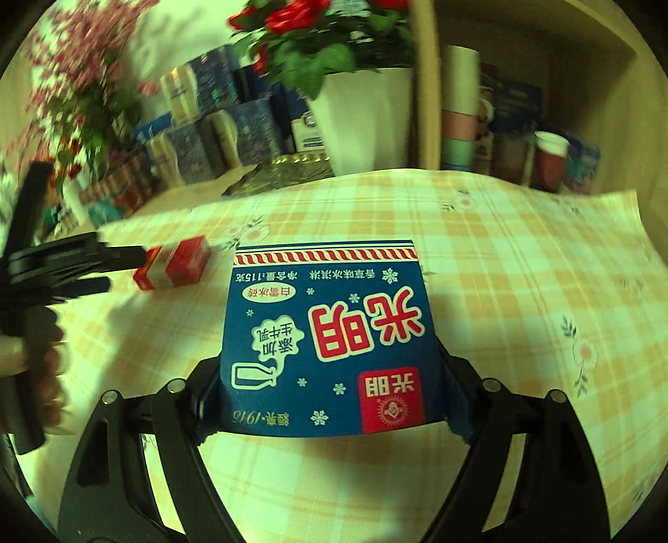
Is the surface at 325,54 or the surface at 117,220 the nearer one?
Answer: surface at 325,54
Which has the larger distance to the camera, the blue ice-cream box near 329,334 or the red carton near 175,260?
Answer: red carton
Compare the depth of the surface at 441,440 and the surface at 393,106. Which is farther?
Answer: surface at 393,106
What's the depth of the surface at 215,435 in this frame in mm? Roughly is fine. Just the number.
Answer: 127
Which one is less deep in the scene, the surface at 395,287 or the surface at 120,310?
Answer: surface at 395,287
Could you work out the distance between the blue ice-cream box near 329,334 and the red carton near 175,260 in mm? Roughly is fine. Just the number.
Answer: 222
